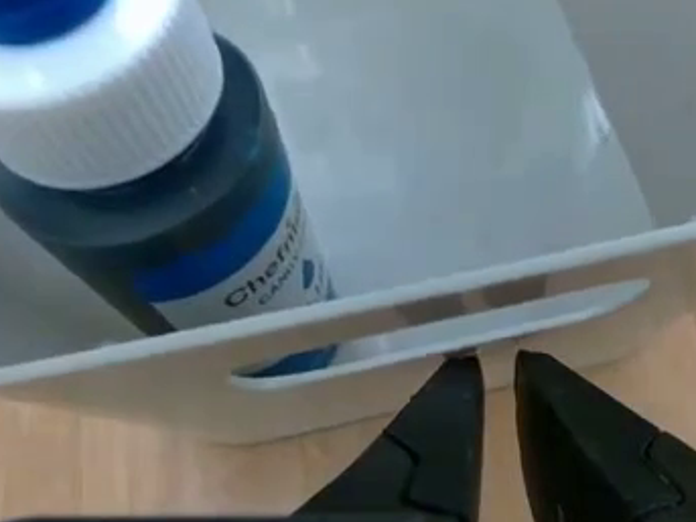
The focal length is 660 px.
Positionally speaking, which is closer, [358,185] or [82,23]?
[82,23]

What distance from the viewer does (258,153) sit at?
0.088 meters

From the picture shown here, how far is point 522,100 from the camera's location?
0.174m

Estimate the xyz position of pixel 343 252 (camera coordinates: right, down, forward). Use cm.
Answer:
(-0.1, -0.2, 16.1)

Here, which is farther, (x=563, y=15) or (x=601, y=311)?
(x=563, y=15)

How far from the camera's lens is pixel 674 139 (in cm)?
13.4

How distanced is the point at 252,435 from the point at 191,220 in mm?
64

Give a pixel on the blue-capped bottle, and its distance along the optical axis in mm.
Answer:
[112, 135], 77 mm

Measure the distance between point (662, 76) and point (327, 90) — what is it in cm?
8.9

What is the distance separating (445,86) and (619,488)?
138mm

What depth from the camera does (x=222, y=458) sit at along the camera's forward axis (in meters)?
0.147

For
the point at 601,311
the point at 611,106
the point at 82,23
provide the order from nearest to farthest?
the point at 82,23 < the point at 601,311 < the point at 611,106

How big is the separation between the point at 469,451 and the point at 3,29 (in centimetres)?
6.7

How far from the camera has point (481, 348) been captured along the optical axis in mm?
105

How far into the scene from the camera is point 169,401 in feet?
0.310

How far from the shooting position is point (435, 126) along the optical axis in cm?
17.4

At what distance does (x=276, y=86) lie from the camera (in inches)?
7.37

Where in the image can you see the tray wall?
(447, 317)

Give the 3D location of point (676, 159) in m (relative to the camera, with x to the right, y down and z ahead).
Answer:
(0.072, -0.022, 0.136)
